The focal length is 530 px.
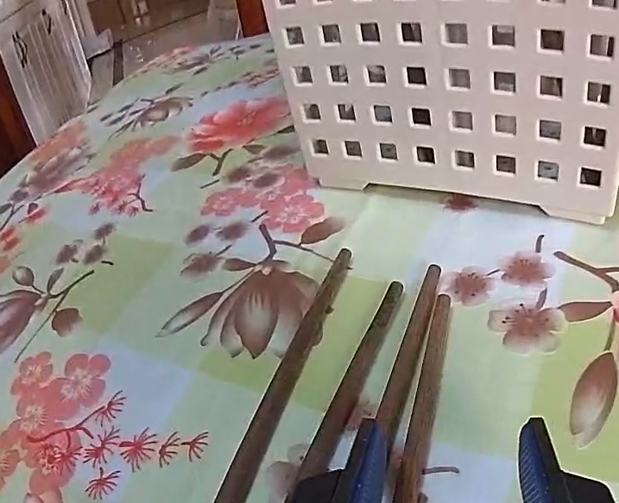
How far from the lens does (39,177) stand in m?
0.389

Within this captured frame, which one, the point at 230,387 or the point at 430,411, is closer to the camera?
the point at 430,411

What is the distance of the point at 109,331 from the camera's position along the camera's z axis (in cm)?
21.9

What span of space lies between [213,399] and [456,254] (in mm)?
105

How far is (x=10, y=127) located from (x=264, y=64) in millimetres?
1129

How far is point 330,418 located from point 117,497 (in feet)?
0.254

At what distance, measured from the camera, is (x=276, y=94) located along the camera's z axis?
37.1 centimetres

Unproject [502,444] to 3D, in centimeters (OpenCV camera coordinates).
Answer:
(5.2, 5.4, 13.5)

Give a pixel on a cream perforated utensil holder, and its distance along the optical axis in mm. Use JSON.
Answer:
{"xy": [461, 44], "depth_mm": 174}

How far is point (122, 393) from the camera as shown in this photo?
18.9 centimetres

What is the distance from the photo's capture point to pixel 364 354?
0.560 ft

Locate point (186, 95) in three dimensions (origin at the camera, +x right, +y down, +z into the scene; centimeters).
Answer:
(-10.7, -12.8, 42.4)

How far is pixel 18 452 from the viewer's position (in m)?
0.181

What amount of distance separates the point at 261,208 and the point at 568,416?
171 millimetres

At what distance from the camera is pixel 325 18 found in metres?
0.194

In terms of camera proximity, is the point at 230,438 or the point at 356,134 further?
the point at 356,134

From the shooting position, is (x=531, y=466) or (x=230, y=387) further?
(x=230, y=387)

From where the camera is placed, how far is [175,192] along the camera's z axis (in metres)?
0.294
